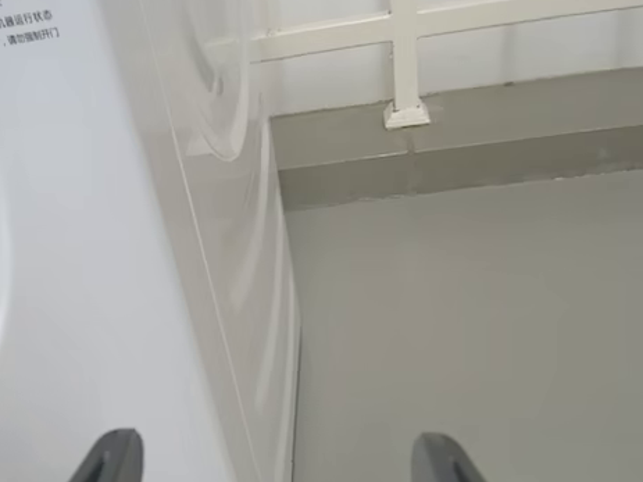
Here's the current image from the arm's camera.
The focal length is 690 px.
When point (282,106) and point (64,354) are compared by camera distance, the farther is point (282,106).
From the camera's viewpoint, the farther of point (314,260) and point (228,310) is point (314,260).
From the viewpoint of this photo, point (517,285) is 85.0 centimetres away.
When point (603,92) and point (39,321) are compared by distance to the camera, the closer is point (39,321).
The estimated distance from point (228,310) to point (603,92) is 95.7 centimetres.
